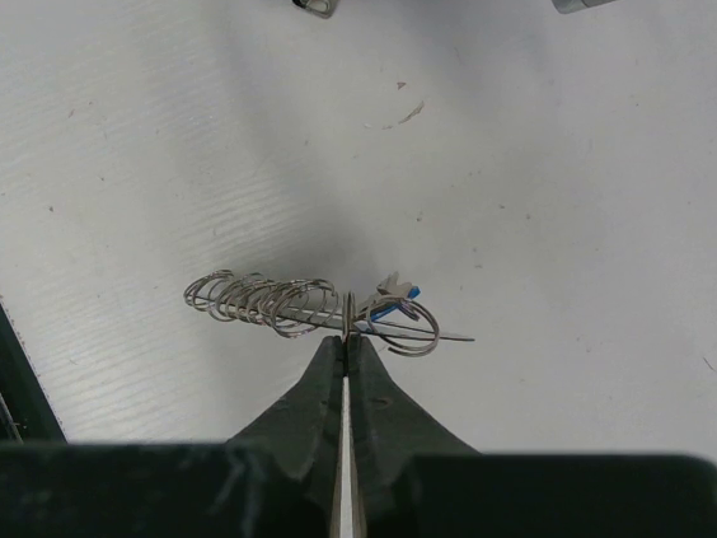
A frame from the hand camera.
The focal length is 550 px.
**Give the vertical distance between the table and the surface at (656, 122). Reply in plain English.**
Its height is 0.0 centimetres.

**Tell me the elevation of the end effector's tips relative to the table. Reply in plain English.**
I'd estimate 14.5 centimetres.

